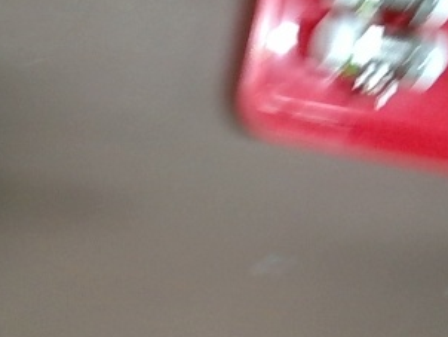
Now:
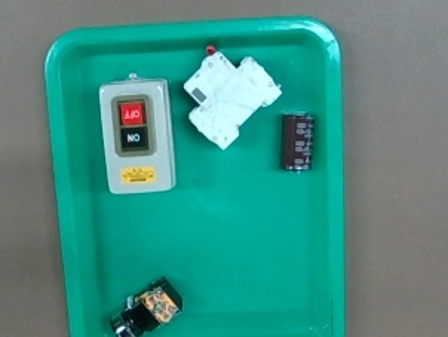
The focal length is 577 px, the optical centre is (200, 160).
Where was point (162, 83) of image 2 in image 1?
out of view
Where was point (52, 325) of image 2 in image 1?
out of view
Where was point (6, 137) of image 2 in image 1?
out of view
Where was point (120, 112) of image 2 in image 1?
out of view
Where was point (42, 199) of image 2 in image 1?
out of view
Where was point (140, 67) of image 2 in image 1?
out of view
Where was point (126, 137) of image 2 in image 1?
out of view
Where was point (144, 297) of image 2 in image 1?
out of view
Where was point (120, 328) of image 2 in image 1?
out of view
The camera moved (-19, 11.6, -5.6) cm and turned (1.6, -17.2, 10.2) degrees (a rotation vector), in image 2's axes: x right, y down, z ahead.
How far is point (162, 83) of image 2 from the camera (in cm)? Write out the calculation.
Same point in image 1: out of view, so can't triangulate
Depth ≈ 49.2 cm
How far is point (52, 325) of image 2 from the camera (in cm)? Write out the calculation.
Same point in image 1: out of view, so can't triangulate
Depth ≈ 58.5 cm
